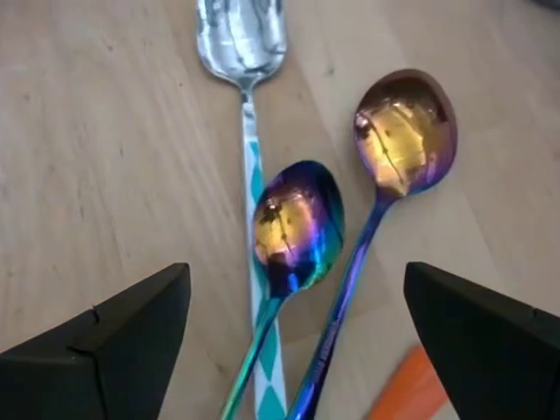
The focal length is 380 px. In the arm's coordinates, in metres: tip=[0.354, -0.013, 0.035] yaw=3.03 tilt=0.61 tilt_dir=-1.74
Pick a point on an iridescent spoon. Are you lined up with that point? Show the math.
Iridescent spoon: at (404, 118)
Going straight down, the gripper lands at: (290, 279)
Error right in the picture: about 0.046 m
Error up in the picture: about 0.062 m
Picture right, in the arm's axes = (cos(yaw), sin(yaw)) = (cos(3.03), sin(3.03)) = (-0.994, 0.111)
Picture up, in the arm's axes = (-sin(yaw), cos(yaw)) = (-0.111, -0.994)
Move = error right * picture right + error up * picture up = 0.046 * (-0.994, 0.111) + 0.062 * (-0.111, -0.994) = (-0.053, -0.057) m
Goal = tip + move = (0.354, -0.013) + (-0.053, -0.057) = (0.301, -0.070) m
Length of the move = sqrt((-0.053)^2 + (-0.057)^2) = 0.078 m
Lined up (within 0.02 m)? 0.078 >= 0.02, so no
